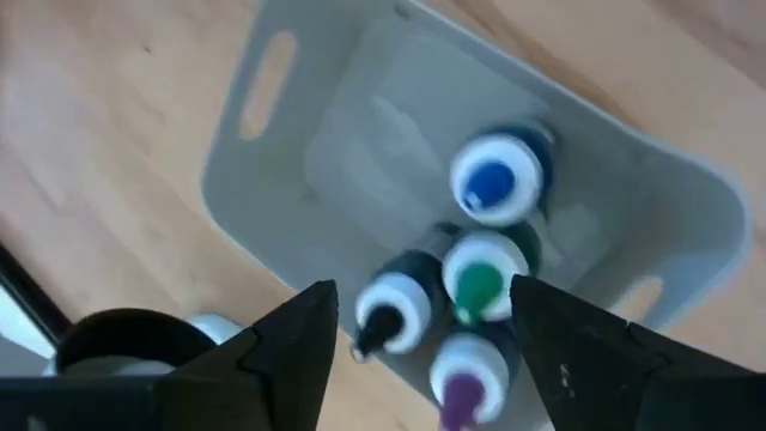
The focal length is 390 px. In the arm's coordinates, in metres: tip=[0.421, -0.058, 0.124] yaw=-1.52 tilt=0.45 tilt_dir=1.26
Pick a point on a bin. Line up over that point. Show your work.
Bin: at (301, 144)
Where the gripper would land: (450, 259)
Error right in the image ≈ -0.125 m
Error up in the image ≈ 0.040 m
Image right, in the arm's axes = (cos(yaw), sin(yaw)) = (cos(-1.52), sin(-1.52)) = (0.051, -0.999)
Image up, in the arm's axes = (-sin(yaw), cos(yaw)) = (0.999, 0.051)
Move = error right × image right + error up × image up = -0.125 × (0.051, -0.999) + 0.040 × (0.999, 0.051) = (0.034, 0.127) m
Goal = tip + move = (0.421, -0.058) + (0.034, 0.127) = (0.455, 0.069) m
Distance to move = √(0.034² + 0.127²) = 0.131 m
Already lined up (within 0.02 m)? 0.131 ≥ 0.02, so no
